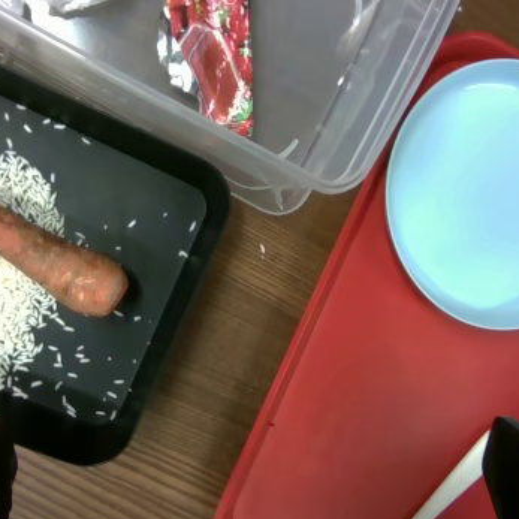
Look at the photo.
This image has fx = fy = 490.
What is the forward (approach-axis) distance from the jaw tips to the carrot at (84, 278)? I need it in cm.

16.5cm.

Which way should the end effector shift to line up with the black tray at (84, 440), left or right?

Left.

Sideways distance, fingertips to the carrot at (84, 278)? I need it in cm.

Left 9.2cm.

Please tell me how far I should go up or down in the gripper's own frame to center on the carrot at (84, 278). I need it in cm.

Down 4.9cm.

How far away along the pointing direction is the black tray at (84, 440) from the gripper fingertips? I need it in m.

0.147m.

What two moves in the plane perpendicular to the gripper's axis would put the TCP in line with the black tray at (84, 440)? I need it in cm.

Left 10.2cm, down 15.0cm.

